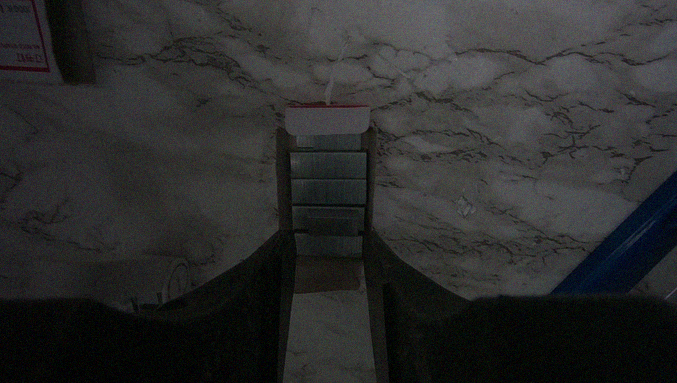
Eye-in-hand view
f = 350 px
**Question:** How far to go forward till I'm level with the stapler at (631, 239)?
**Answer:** The stapler at (631, 239) is 0.6 cm ahead.

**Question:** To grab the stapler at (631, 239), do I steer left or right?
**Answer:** Right, that's it.

